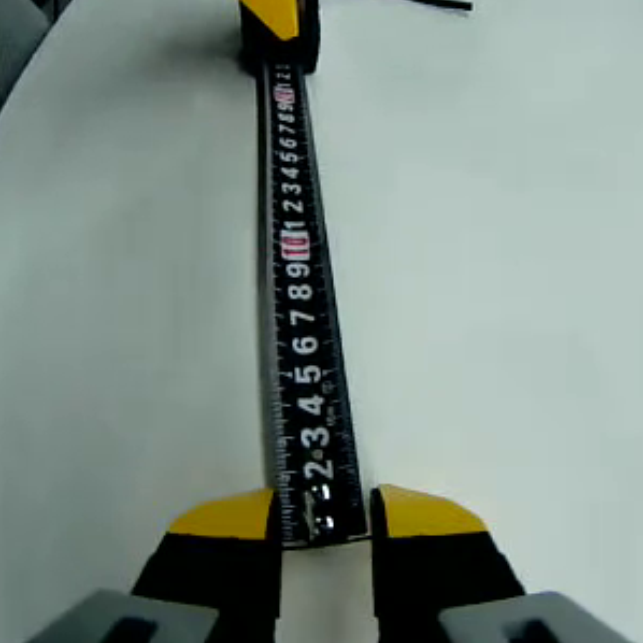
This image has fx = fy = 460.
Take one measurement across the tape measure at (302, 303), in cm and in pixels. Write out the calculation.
Physical size ~ 2.4 cm
Opposite edges: (264, 308), (335, 299)
Size in the image = sqrt((335 - 264)**2 + (308 - 299)**2) = 72 px
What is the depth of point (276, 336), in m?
0.145
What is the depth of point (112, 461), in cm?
13.2
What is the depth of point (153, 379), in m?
0.148
